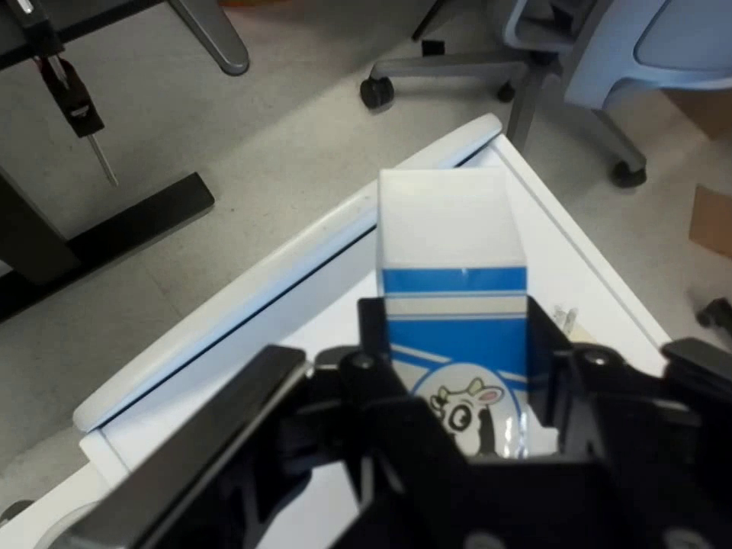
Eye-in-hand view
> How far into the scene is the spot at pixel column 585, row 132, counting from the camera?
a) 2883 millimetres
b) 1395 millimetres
b) 1395 millimetres
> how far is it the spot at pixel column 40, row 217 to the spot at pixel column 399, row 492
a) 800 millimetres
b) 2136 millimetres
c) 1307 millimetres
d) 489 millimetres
a) 800 millimetres
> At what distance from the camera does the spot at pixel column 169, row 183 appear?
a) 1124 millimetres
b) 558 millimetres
a) 1124 millimetres
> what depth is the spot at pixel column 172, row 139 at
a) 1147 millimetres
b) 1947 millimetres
a) 1147 millimetres
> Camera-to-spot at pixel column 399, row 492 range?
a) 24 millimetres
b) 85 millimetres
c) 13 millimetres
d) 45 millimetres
b) 85 millimetres
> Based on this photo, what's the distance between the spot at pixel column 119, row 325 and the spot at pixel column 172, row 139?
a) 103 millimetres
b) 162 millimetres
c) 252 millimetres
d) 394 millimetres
d) 394 millimetres
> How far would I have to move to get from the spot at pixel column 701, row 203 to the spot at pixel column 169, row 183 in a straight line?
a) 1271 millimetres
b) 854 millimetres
a) 1271 millimetres
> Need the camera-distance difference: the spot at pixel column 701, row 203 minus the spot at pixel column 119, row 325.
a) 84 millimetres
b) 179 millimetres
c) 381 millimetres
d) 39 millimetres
c) 381 millimetres
